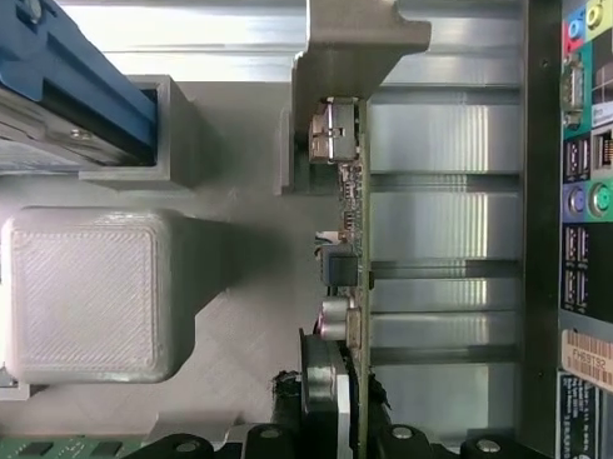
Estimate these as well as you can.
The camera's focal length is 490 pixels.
The distance between the camera and the barcode sticker located at (589, 360) comes out to 18.8cm.
The distance from the camera to pixel (225, 208) is 21.6cm.
With pixel (360, 10) set to zero depth, pixel (55, 136) sits at 3.8cm.
The range from the camera to pixel (494, 186) is 22.6cm.
In the real scene, the barcode sticker located at (589, 360) and pixel (360, 10) are separated by 16.5cm, point to point.
